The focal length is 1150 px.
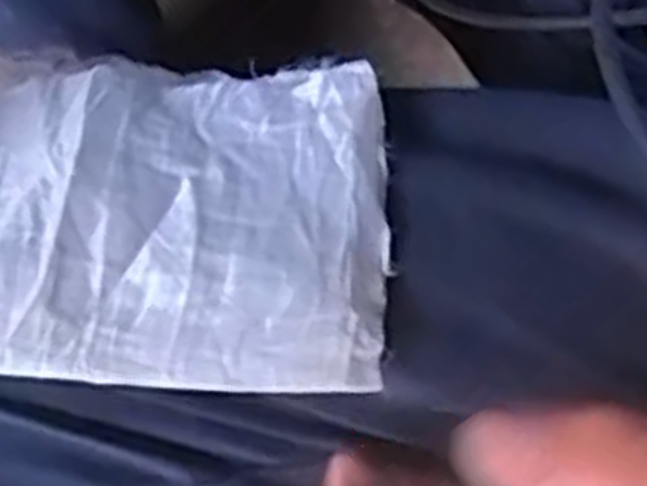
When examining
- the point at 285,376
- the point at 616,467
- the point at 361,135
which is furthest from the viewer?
the point at 361,135

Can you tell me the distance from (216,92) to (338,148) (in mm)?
36

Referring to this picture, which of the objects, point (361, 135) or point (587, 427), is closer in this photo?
point (587, 427)

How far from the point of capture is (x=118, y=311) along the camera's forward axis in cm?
26.3

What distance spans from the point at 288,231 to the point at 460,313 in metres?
0.052

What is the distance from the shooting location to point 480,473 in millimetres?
240

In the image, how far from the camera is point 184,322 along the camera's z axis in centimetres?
26.4

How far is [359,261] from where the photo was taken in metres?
0.284

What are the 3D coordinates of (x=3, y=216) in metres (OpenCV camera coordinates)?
(-0.073, -0.006, 0.266)

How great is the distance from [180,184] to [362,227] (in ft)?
0.152

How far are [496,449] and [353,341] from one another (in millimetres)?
49

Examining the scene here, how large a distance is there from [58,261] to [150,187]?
0.099 feet

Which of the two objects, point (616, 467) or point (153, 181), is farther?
point (153, 181)

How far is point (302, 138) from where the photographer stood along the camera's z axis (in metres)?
0.294

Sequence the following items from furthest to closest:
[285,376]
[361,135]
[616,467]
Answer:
[361,135]
[285,376]
[616,467]

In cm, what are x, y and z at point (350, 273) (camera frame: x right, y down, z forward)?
(0.7, 0.7, 28.0)

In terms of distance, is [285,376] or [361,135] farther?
[361,135]

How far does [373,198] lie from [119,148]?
6.4cm

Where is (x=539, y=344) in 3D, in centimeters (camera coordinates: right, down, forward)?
(5.7, 2.7, 30.6)

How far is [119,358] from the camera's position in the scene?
0.852 ft

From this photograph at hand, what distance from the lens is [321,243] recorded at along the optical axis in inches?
11.03

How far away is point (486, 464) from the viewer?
0.791 ft

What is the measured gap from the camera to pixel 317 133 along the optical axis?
0.968 ft
